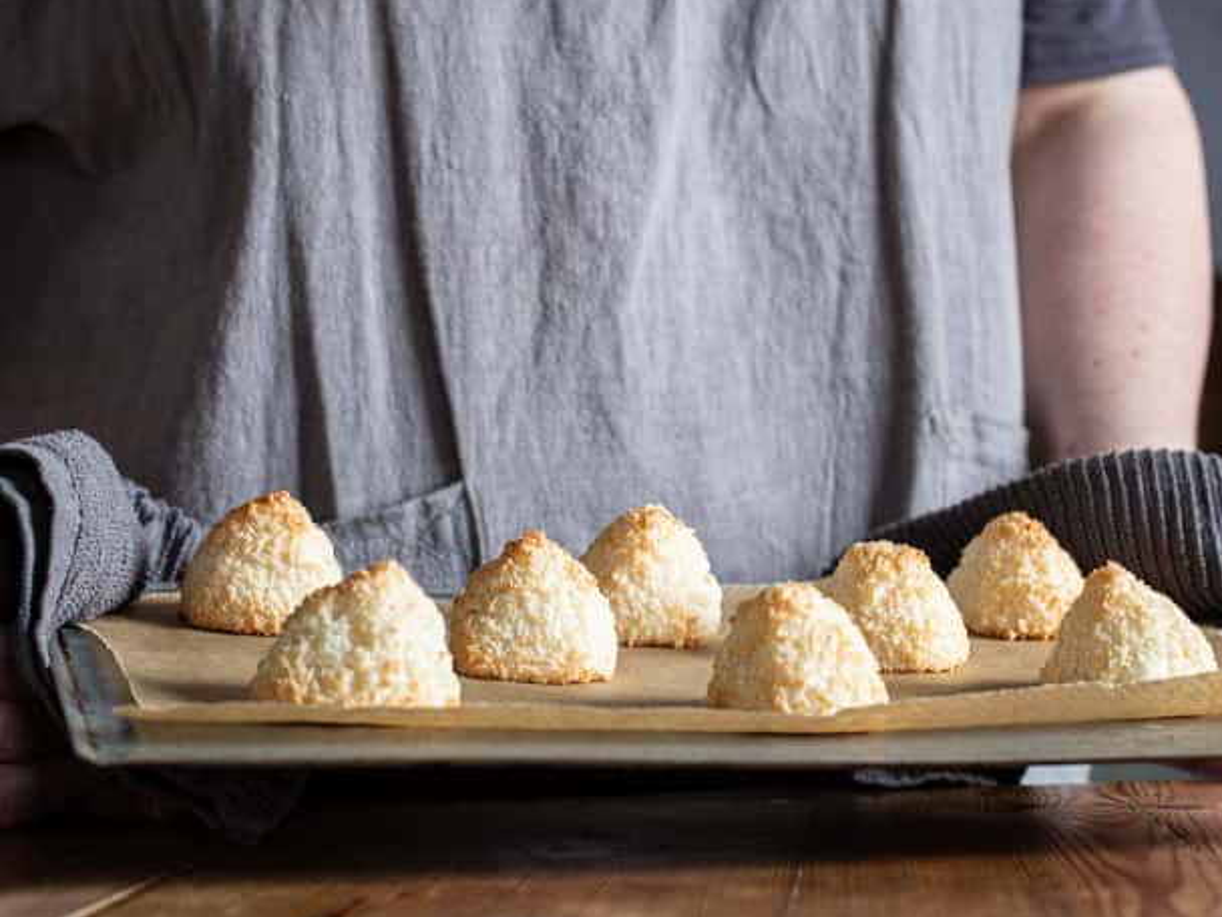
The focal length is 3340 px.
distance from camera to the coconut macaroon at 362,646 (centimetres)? 93.6 centimetres
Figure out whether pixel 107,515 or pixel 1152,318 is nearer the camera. pixel 107,515
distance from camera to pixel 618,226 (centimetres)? 123.3 centimetres
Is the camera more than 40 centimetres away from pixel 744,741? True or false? true
